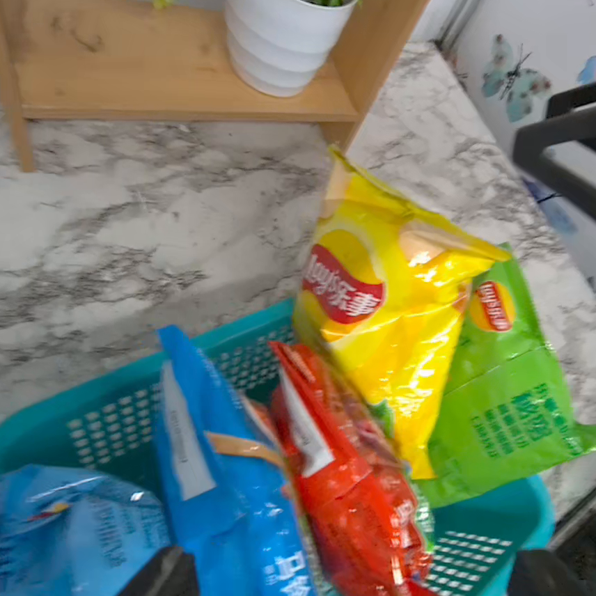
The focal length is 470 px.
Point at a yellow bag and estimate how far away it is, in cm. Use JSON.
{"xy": [393, 262], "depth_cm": 29.4}
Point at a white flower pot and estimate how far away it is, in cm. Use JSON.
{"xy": [286, 30], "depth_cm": 43.7}
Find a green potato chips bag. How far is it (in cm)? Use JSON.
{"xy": [505, 430], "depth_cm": 34.2}
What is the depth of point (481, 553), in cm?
38.6
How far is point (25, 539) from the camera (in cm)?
19.6
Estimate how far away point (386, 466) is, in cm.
25.7
